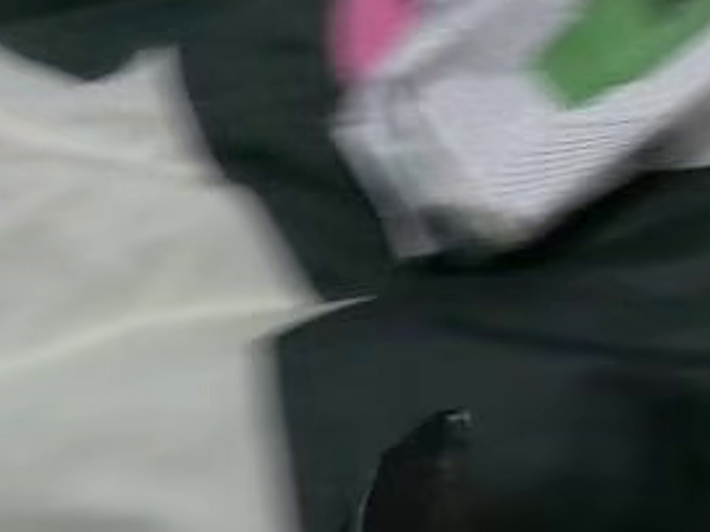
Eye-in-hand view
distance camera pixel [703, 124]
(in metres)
0.153 metres.
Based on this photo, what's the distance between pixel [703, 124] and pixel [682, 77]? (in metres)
0.009 metres.
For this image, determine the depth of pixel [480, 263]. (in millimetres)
147 millimetres.
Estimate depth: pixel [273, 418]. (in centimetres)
13.8 centimetres.
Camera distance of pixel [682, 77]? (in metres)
0.148 metres.
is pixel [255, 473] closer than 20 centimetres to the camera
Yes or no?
Yes.
